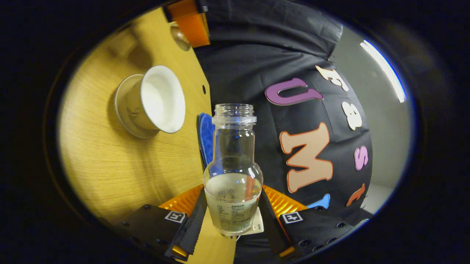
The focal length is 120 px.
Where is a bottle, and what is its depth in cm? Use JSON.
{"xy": [232, 172], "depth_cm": 9.8}
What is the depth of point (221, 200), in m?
0.093
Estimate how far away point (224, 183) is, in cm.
9.5
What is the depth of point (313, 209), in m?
0.061
